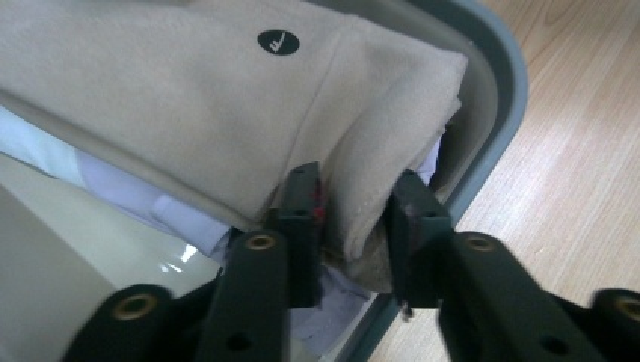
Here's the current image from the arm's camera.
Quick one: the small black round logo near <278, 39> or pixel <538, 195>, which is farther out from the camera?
I'd go with pixel <538, 195>.

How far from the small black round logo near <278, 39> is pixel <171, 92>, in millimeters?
About 41 mm, straight-line.

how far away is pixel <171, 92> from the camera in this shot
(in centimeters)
About 10 cm from the camera.

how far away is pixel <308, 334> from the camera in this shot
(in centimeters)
Around 11 cm.

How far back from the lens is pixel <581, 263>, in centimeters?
It's about 17 cm away.

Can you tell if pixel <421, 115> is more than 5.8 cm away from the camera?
yep

